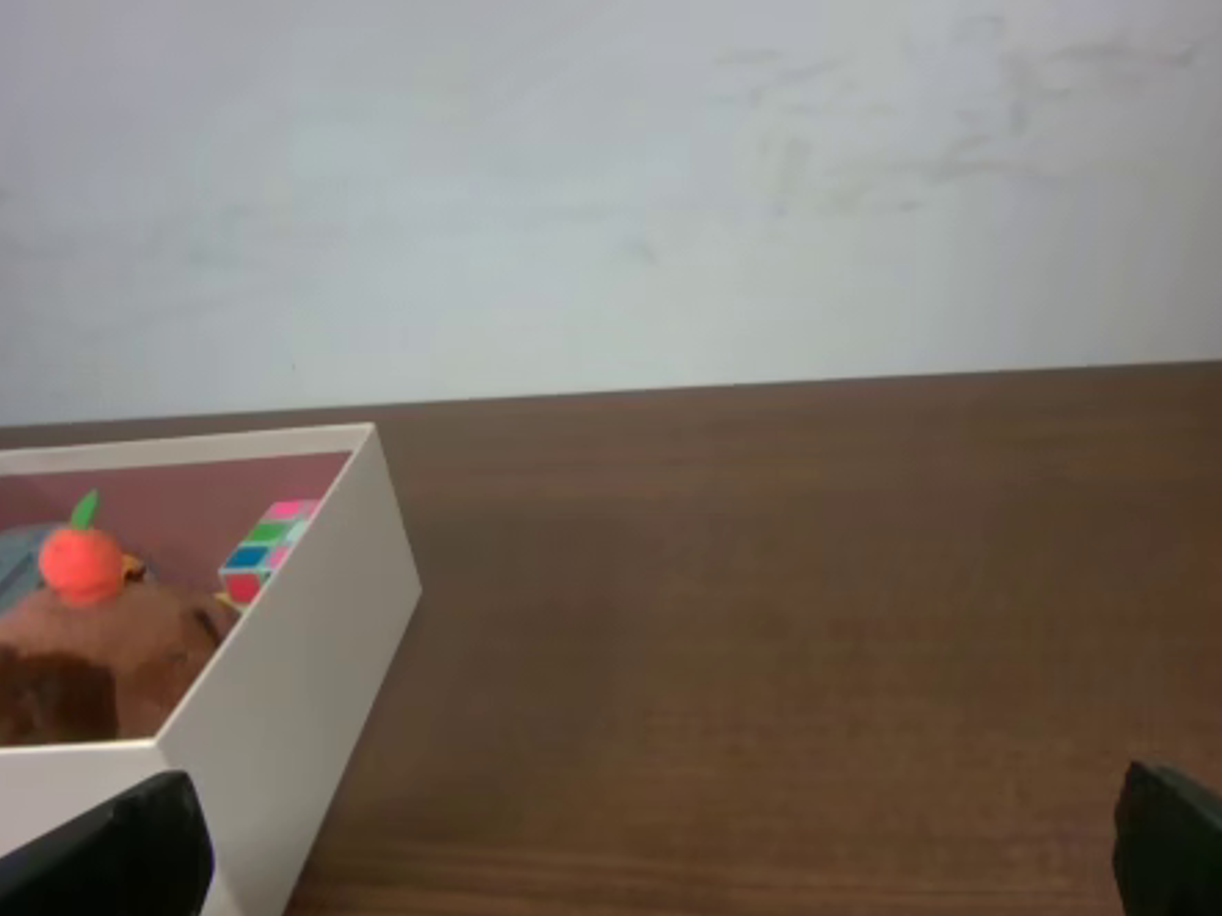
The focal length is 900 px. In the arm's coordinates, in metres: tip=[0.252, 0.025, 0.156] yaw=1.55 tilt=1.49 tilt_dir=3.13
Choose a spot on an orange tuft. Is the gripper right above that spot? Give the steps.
Orange tuft: at (78, 555)
Going straight down, the gripper lands: below the picture
Offset right in the picture ≈ -0.172 m
Offset up in the picture ≈ 0.152 m
Picture right, in the arm's axes = (cos(yaw), sin(yaw)) = (cos(1.55), sin(1.55)) = (0.021, 1.000)
Picture up, in the arm's axes = (-sin(yaw), cos(yaw)) = (-1.000, 0.021)
Move = offset right × picture right + offset up × picture up = -0.172 × (0.021, 1.000) + 0.152 × (-1.000, 0.021) = (-0.156, -0.169) m
Target = tip + move = (0.252, 0.025) + (-0.156, -0.169) = (0.096, -0.144) m
Distance to move = √((-0.156)² + (-0.169)²) = 0.230 m
Lined up (within 0.02 m)? 0.230 ≥ 0.02, so no
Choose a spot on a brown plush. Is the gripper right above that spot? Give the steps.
Brown plush: at (84, 671)
Going straight down, the gripper lands: below the picture
Offset right in the picture ≈ -0.174 m
Offset up in the picture ≈ 0.135 m
Picture right, in the arm's axes = (cos(yaw), sin(yaw)) = (cos(1.55), sin(1.55)) = (0.021, 1.000)
Picture up, in the arm's axes = (-sin(yaw), cos(yaw)) = (-1.000, 0.021)
Move = offset right × picture right + offset up × picture up = -0.174 × (0.021, 1.000) + 0.135 × (-1.000, 0.021) = (-0.139, -0.171) m
Target = tip + move = (0.252, 0.025) + (-0.139, -0.171) = (0.113, -0.146) m
Distance to move = √((-0.139)² + (-0.171)²) = 0.220 m
Lined up (within 0.02 m)? 0.220 ≥ 0.02, so no
